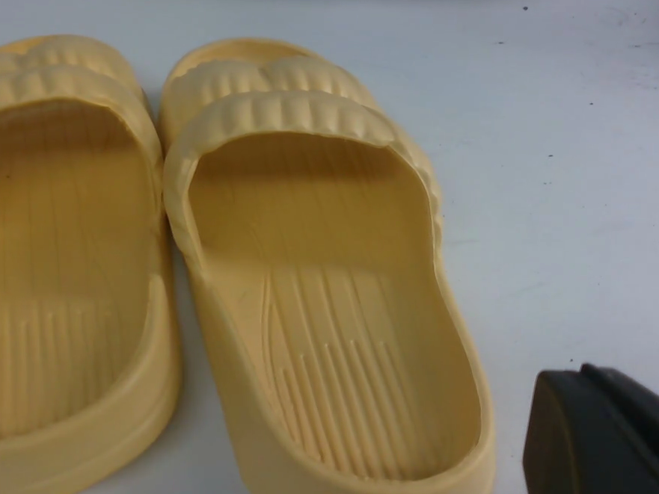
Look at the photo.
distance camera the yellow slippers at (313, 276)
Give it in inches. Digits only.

10.0

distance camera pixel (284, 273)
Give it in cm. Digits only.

25.6

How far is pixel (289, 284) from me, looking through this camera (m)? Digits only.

0.251

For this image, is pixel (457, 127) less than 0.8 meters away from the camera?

Yes.

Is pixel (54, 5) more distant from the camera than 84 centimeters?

No.

